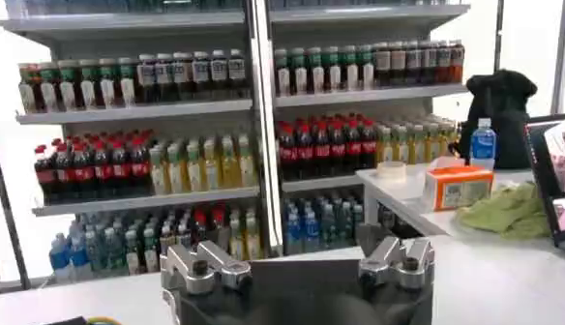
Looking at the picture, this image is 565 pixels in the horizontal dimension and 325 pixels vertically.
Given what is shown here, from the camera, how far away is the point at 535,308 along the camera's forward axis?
45.5cm

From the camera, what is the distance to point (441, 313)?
0.382 meters

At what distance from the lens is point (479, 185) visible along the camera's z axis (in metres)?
0.683

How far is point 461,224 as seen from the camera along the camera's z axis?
63.6cm

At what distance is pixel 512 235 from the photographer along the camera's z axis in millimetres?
594

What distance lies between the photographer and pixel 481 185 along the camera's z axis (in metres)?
0.683

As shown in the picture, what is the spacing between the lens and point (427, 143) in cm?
103.6
